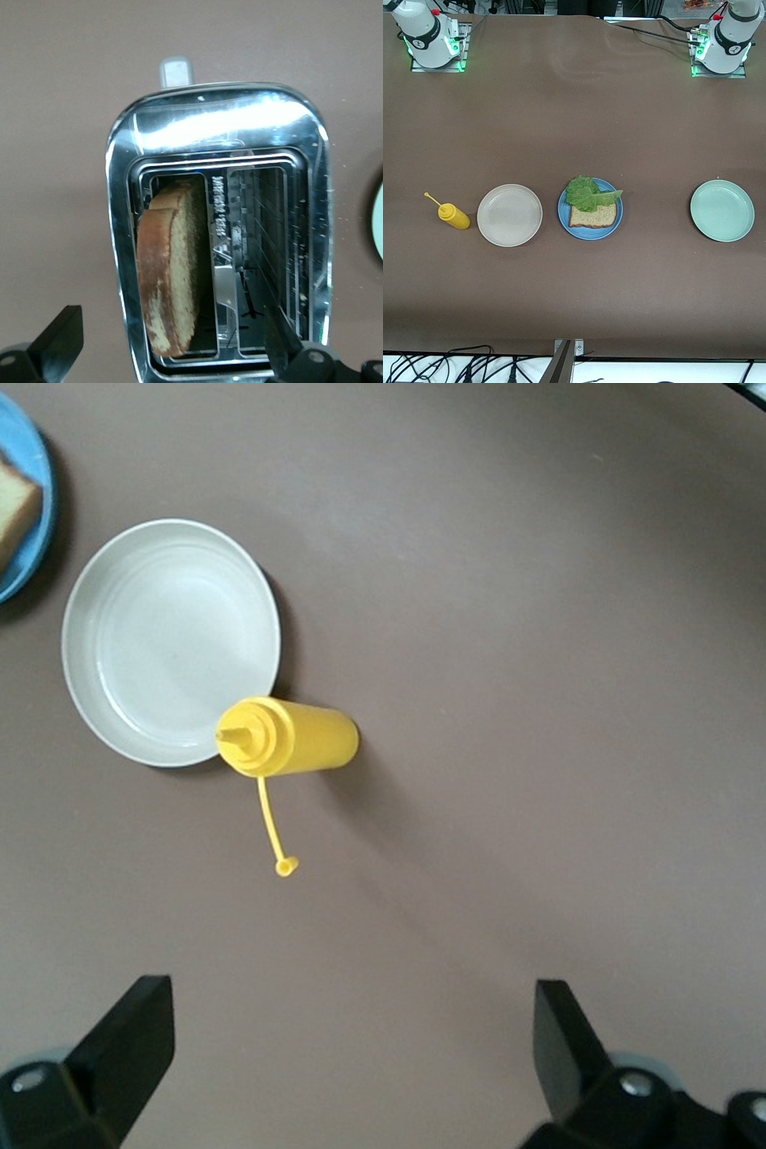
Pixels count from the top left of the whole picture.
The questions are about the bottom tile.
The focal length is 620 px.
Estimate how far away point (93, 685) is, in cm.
52.6
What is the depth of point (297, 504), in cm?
49.2
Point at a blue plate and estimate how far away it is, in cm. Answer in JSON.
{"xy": [34, 471], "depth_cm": 53.2}
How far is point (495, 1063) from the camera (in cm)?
47.9
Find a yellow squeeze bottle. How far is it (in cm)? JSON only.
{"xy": [294, 736], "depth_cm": 37.1}
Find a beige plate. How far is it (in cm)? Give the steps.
Pixel: (171, 640)
Edges: (91, 729), (243, 551)
Apparent size = √((243 - 91)² + (729 - 551)²) = 234 px
True size ≈ 19.8 cm
Depth = focal length · true size / apparent size = 620 · 19.8 / 234 = 52.5 cm
